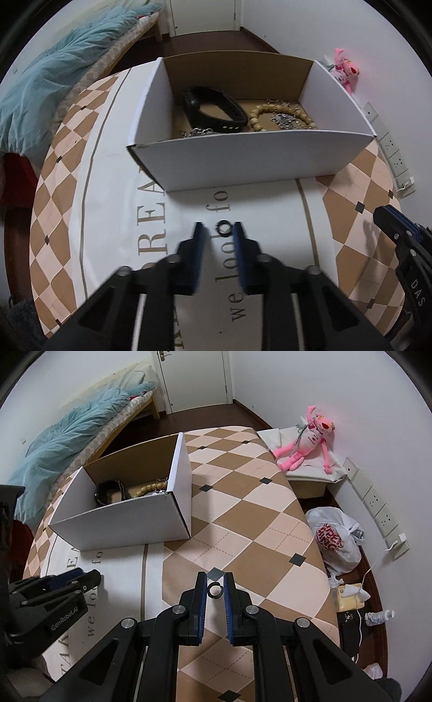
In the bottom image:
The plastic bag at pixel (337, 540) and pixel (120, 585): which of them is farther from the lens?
The plastic bag at pixel (337, 540)
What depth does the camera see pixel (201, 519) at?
Approx. 7.6 in
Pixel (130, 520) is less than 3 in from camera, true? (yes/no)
No
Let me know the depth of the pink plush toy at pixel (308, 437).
Approx. 22.1 in
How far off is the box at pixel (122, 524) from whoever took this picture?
Approx. 5.7 in
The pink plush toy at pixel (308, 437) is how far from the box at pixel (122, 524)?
Approx. 30.7 in
